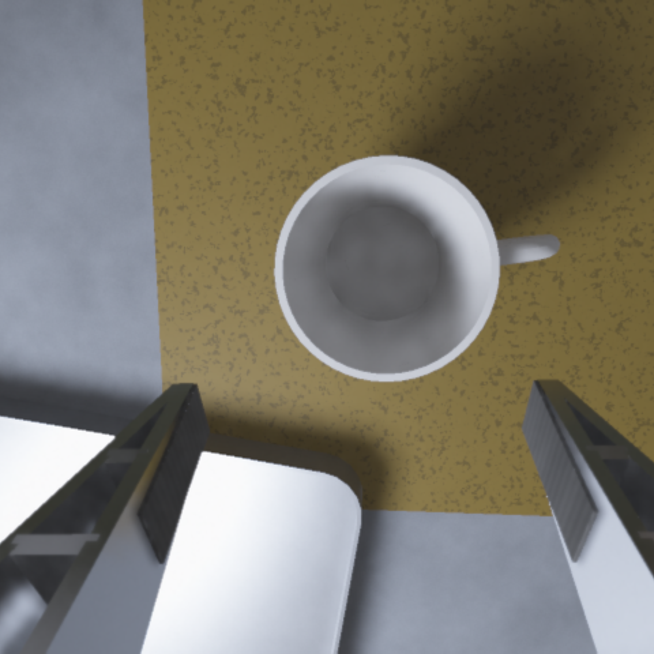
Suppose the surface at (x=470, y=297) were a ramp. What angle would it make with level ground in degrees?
86
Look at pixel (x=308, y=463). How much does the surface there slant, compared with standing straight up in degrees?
1
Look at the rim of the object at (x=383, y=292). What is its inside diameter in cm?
8.5
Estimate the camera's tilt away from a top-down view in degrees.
11
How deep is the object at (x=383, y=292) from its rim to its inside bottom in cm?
9.5
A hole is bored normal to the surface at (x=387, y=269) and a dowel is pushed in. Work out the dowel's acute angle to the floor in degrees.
90
